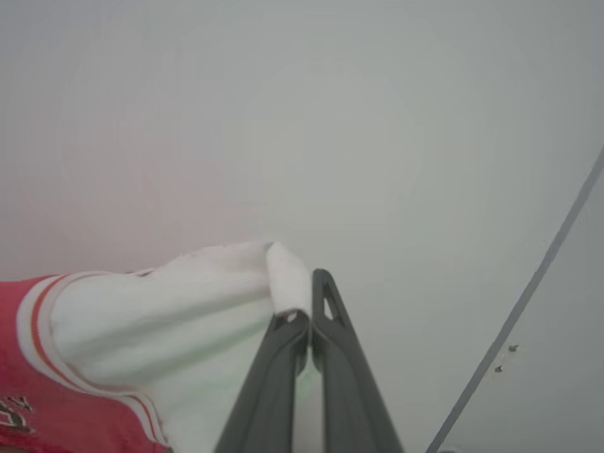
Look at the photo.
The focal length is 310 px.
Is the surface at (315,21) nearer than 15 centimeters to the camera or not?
no
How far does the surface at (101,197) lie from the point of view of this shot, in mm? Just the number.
277
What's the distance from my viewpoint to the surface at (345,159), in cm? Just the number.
31.4
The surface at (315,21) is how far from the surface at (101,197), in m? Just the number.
0.249
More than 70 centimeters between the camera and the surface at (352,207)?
no
